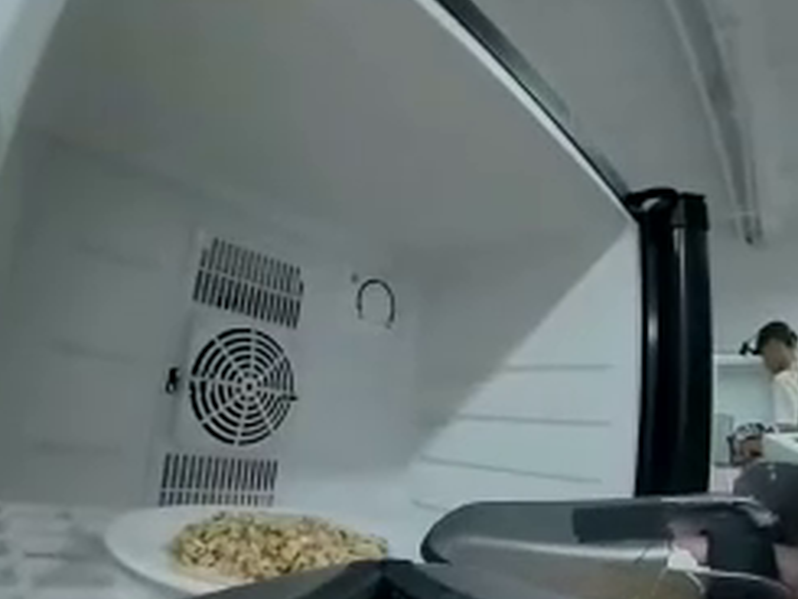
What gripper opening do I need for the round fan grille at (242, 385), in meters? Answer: Approx. 0.073 meters.
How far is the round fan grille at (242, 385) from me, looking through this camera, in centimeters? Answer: Approx. 32.1 centimeters.
